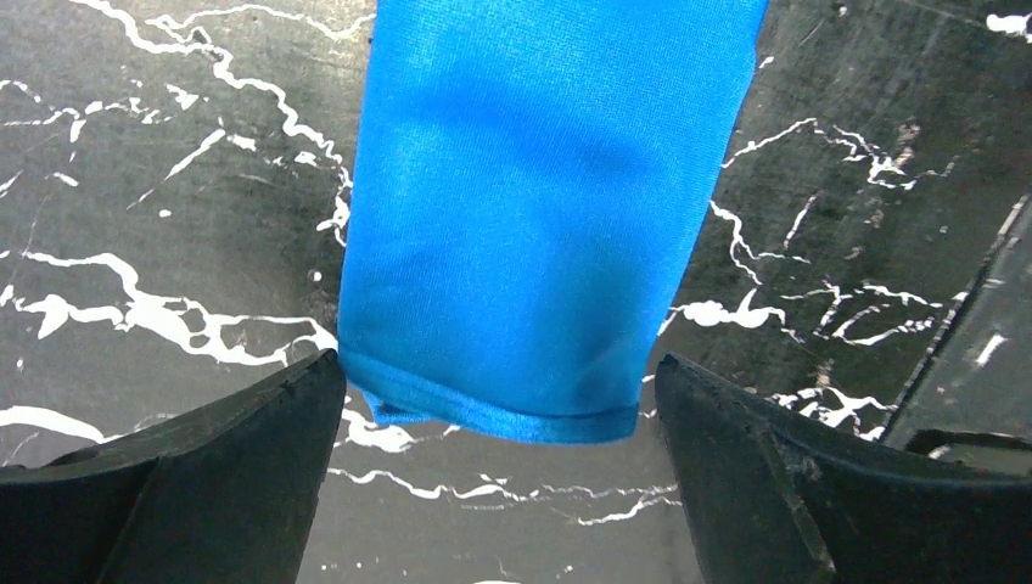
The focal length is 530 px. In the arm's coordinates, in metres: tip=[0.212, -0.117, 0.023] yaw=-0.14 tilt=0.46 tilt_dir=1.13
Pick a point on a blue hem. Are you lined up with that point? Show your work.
Blue hem: pixel (407, 398)
Spot straight below the gripper: (498, 359)
Gap right in the image ≈ -0.024 m
Gap up in the image ≈ 0.002 m
Image right, in the arm's axes = (cos(yaw), sin(yaw)) = (cos(-0.14), sin(-0.14)) = (0.990, -0.140)
Image up, in the arm's axes = (-sin(yaw), cos(yaw)) = (0.140, 0.990)
Move = gap right × image right + gap up × image up = -0.024 × (0.990, -0.140) + 0.002 × (0.140, 0.990) = (-0.023, 0.005) m
New position = tip + move = (0.212, -0.117) + (-0.023, 0.005) = (0.189, -0.112) m
Distance to move = √((-0.023)² + 0.005²) = 0.024 m
Lined up (within 0.02 m)? 0.024 ≥ 0.02, so no
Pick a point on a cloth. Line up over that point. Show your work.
Cloth: pixel (549, 108)
Spot straight below the gripper: (498, 359)
Gap right in the image ≈ 0.009 m
Gap up in the image ≈ 0.069 m
Image right, in the arm's axes = (cos(yaw), sin(yaw)) = (cos(-0.14), sin(-0.14)) = (0.990, -0.140)
Image up, in the arm's axes = (-sin(yaw), cos(yaw)) = (0.140, 0.990)
Move = gap right × image right + gap up × image up = 0.009 × (0.990, -0.140) + 0.069 × (0.140, 0.990) = (0.019, 0.067) m
New position = tip + move = (0.212, -0.117) + (0.019, 0.067) = (0.231, -0.050) m
Distance to move = √(0.019² + 0.067²) = 0.070 m
Lined up to begin with (within 0.02 m)? 0.070 ≥ 0.02, so no
